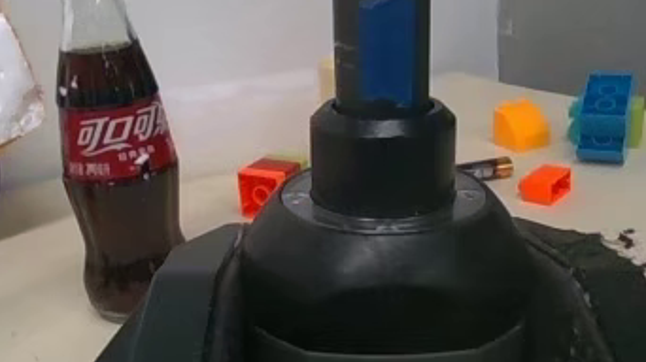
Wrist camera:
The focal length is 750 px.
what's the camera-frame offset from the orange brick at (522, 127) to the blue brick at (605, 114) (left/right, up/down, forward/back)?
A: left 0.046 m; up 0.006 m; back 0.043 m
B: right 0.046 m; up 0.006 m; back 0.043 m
B: right 0.046 m; up 0.006 m; back 0.043 m
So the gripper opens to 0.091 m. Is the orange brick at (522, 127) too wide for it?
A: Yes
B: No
B: No
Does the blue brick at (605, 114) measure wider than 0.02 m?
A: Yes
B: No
A: Yes
